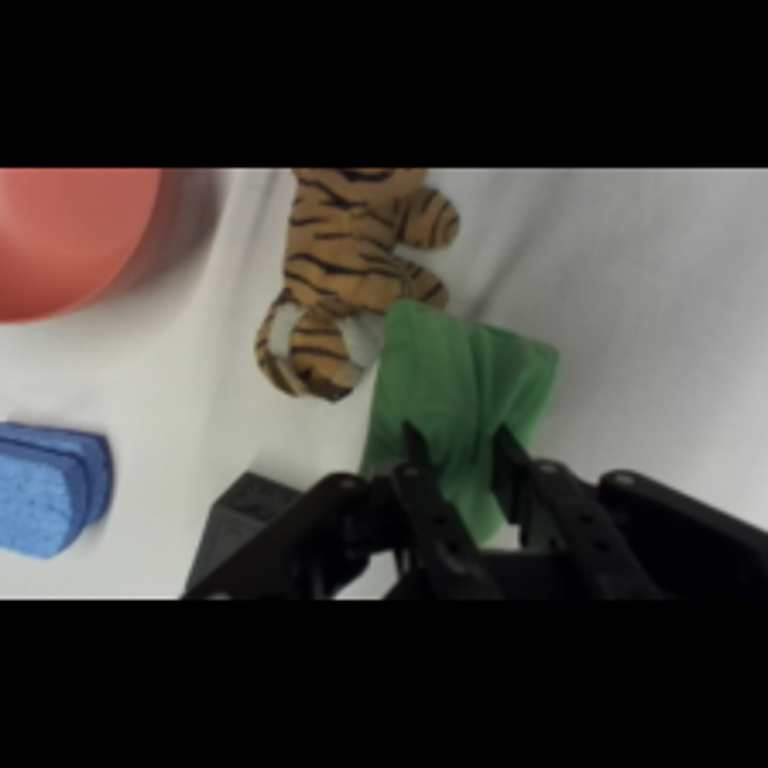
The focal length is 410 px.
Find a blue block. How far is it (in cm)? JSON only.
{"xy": [53, 488], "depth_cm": 24.1}
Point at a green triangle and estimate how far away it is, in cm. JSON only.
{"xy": [461, 413], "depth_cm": 14.8}
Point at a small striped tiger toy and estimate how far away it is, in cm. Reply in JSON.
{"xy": [351, 276], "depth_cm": 19.0}
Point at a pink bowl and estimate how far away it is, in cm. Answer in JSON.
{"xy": [77, 241], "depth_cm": 25.6}
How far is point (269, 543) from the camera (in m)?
0.090
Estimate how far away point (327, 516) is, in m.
0.100
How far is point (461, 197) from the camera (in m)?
0.240
